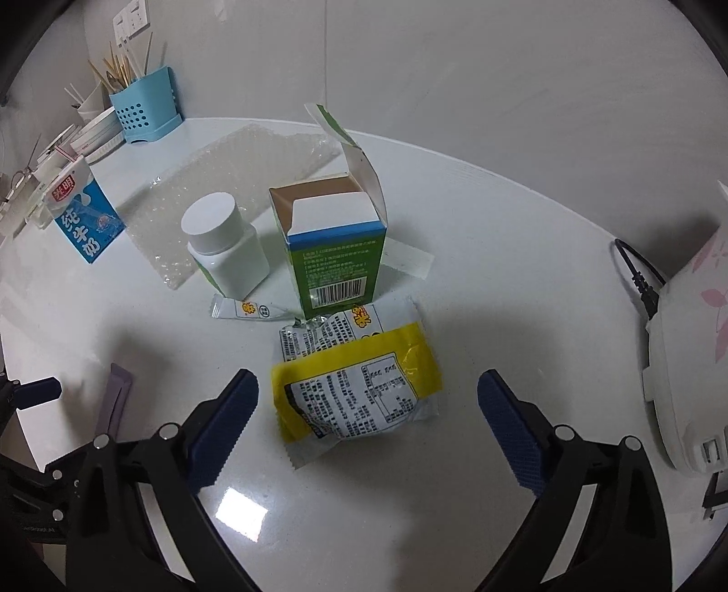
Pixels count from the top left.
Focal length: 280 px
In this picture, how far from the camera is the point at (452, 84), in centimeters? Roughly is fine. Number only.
22

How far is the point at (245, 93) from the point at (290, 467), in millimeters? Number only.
459

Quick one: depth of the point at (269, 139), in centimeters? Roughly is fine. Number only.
30

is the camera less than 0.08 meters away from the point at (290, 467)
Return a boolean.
False

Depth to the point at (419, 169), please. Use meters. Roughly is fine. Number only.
0.28

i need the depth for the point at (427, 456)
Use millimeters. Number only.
142

